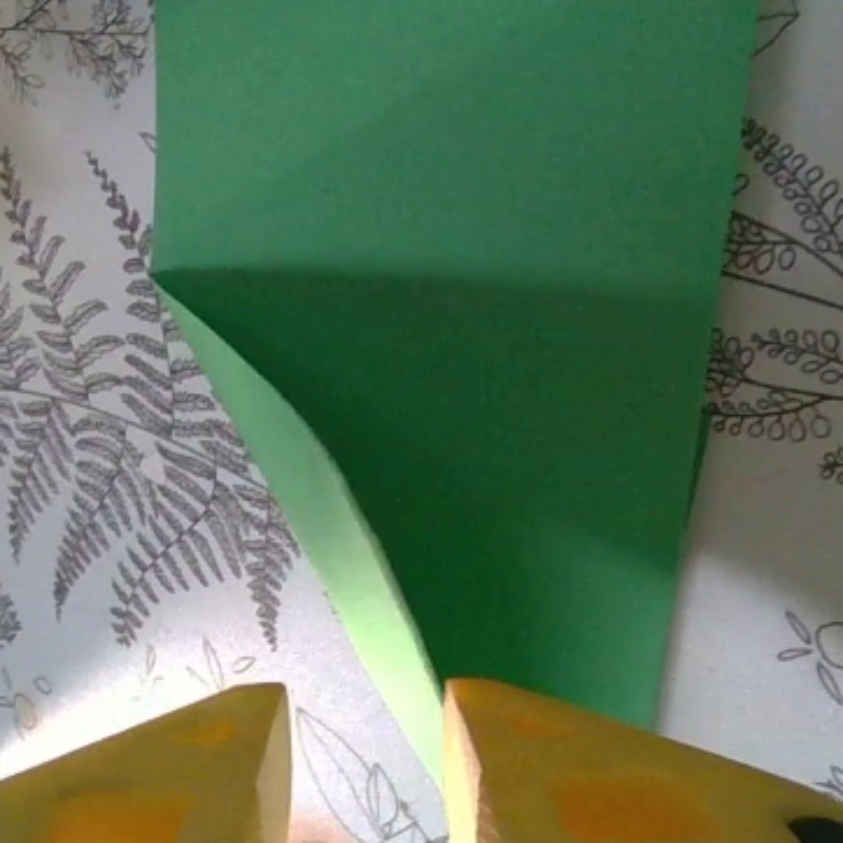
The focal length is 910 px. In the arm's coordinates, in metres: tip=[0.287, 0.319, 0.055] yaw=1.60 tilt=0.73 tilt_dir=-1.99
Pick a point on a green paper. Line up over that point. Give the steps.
Green paper: at (455, 45)
Going straight down, the gripper lands at: (538, 614)
Error right in the image ≈ -0.014 m
Error up in the image ≈ 0.075 m
Image right, in the arm's axes = (cos(yaw), sin(yaw)) = (cos(1.60), sin(1.60)) = (-0.029, 1.000)
Image up, in the arm's axes = (-sin(yaw), cos(yaw)) = (-1.000, -0.029)
Move = error right × image right + error up × image up = -0.014 × (-0.029, 1.000) + 0.075 × (-1.000, -0.029) = (-0.075, -0.016) m
Target = tip + move = (0.287, 0.319) + (-0.075, -0.016) = (0.212, 0.303) m
Length of the move = √((-0.075)² + (-0.016)²) = 0.077 m
Lined up before the move (within 0.02 m)? 0.077 ≥ 0.02, so no
